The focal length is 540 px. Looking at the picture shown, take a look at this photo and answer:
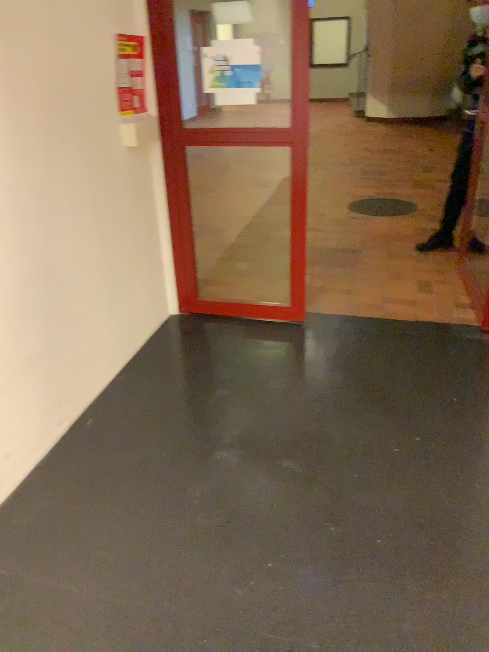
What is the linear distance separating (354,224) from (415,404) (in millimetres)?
2772

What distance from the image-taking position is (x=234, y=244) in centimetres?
461

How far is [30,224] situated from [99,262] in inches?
20.8

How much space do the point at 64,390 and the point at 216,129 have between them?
1488 millimetres

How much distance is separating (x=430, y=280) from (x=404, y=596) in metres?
2.50

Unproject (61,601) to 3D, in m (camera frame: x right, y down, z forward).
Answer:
(-0.55, 0.85, 1.63)

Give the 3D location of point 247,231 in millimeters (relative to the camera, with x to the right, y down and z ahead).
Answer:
(33, -790, 4918)

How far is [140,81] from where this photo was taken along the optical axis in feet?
8.63

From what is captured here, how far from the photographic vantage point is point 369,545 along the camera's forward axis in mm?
1774

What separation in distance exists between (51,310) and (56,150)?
0.64 meters

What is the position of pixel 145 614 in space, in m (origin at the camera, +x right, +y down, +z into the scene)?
(-0.29, 0.86, 1.58)

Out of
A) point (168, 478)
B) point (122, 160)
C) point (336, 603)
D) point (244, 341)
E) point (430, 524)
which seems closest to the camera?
point (336, 603)

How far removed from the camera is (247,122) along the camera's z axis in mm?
2762

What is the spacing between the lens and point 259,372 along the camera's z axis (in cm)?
277

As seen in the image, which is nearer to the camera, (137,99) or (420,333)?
(137,99)

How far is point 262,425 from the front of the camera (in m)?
2.38

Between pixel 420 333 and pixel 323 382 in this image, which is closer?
pixel 323 382

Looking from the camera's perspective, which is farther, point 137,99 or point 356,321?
point 356,321

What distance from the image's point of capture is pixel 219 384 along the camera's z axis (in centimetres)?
267

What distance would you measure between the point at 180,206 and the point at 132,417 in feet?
4.33

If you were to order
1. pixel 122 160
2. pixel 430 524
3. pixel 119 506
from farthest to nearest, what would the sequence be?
1. pixel 122 160
2. pixel 119 506
3. pixel 430 524

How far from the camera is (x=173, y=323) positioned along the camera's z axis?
3303 mm

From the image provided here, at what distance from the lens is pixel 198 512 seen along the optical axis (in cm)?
193
